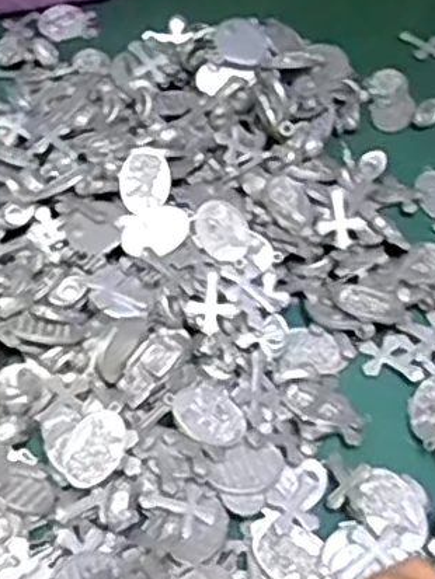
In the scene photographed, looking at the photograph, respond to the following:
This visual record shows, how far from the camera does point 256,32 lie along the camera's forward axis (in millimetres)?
609

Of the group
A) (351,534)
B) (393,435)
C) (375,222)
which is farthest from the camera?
(375,222)

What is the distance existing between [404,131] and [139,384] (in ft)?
0.94

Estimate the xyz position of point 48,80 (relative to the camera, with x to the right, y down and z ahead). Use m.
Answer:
(-0.125, -0.155, 0.602)

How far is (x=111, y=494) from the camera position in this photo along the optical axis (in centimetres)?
42.3

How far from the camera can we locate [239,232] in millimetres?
494

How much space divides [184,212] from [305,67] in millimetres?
166

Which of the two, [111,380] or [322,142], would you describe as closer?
[111,380]

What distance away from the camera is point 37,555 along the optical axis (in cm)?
40.9

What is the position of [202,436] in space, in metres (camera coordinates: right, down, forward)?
(-0.008, 0.077, 0.437)

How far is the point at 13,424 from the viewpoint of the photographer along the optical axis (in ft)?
1.44

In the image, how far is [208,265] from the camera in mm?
487

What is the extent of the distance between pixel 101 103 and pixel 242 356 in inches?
8.81

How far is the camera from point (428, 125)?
612 millimetres

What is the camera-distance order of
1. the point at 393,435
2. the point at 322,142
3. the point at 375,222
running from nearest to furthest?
1. the point at 393,435
2. the point at 375,222
3. the point at 322,142

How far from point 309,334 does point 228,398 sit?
76 mm

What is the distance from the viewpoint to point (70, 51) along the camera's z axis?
0.65m

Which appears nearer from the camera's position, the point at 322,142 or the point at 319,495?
the point at 319,495

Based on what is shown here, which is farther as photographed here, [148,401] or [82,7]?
[82,7]

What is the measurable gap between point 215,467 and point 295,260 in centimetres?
14.7

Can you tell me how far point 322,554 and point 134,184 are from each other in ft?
0.79

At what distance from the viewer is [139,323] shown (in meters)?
0.48

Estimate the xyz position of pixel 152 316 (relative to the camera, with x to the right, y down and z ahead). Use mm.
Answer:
(-38, 15, 485)
